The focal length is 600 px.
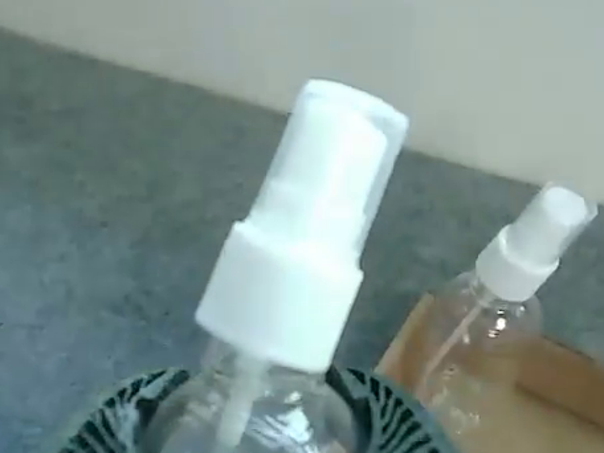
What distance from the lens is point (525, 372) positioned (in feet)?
0.967

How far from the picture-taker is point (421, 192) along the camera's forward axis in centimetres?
40.0

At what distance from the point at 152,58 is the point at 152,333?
275mm

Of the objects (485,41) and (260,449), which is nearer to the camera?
(260,449)

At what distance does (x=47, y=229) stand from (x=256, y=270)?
1.085 ft

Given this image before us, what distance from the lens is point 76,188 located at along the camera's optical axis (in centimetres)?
41.9

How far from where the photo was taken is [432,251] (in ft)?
1.200

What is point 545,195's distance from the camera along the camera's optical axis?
0.645ft

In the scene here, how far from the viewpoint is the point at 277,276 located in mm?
103

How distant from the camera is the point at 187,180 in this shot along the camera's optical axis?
1.374ft

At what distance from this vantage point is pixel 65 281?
14.26 inches

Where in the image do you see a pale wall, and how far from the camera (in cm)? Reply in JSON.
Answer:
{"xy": [241, 11], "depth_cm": 43.8}

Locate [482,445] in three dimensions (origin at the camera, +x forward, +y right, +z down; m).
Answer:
(0.281, 0.086, 0.104)

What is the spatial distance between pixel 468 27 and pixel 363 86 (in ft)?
0.281

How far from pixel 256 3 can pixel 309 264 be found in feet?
1.191

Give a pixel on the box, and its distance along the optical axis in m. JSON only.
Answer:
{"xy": [558, 407], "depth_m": 0.293}

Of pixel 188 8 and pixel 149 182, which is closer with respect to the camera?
pixel 149 182

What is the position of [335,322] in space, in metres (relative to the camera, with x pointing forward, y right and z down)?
(0.110, 0.006, 0.018)
